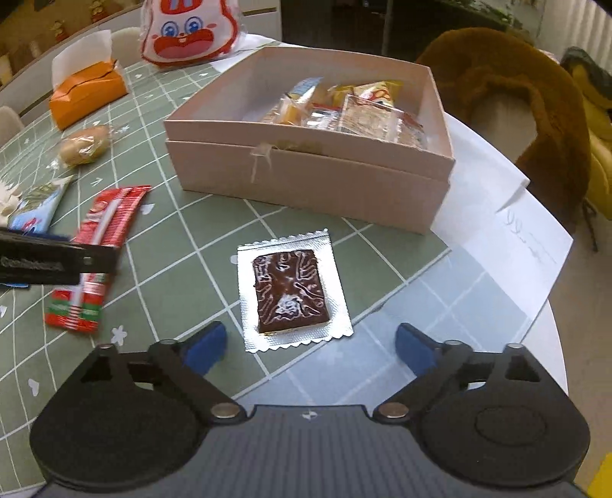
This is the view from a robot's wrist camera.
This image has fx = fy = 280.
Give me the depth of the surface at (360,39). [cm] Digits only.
175.3
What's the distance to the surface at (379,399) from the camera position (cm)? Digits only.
13.8
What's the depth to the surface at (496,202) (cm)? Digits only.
21.9
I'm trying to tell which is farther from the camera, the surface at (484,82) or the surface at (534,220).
surface at (484,82)
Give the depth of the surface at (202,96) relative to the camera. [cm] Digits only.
20.5
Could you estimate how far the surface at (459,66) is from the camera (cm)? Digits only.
47.7
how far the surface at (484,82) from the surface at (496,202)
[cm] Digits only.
43.7
